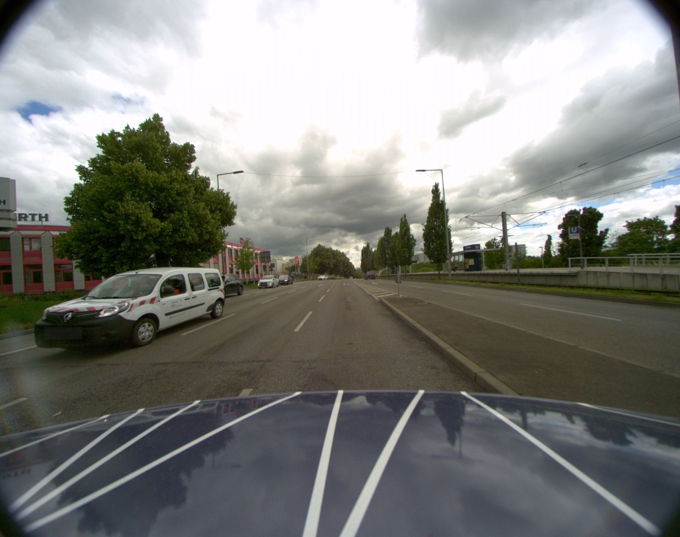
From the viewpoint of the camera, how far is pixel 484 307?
9.52m

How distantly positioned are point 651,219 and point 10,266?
347 ft

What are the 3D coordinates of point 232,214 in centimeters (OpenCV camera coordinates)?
(-814, -418, 1777)

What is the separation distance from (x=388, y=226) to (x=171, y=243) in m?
40.1

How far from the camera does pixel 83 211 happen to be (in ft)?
46.8

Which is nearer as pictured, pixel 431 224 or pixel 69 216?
pixel 69 216

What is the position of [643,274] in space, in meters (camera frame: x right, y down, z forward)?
(16.82, 0.20, 13.30)

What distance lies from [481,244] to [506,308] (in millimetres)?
25533

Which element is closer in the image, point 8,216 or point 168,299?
point 168,299

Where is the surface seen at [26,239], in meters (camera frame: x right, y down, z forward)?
(-32.44, -3.31, 24.61)

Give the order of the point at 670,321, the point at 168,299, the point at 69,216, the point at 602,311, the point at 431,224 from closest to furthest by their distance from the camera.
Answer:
the point at 168,299 → the point at 670,321 → the point at 602,311 → the point at 69,216 → the point at 431,224

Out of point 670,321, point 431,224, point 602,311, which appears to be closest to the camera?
point 670,321

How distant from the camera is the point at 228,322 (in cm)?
827

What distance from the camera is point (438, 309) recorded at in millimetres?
8623

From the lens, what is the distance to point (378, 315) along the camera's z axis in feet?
28.4

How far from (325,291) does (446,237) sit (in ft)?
48.2

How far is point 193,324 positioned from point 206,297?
1.35m

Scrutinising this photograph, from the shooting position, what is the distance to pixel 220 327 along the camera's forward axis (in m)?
7.57

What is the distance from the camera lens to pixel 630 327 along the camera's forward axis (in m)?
6.03

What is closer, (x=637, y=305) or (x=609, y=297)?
(x=637, y=305)

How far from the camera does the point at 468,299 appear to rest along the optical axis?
11.8m

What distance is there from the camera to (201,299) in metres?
7.42

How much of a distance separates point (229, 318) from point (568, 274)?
21.8 meters
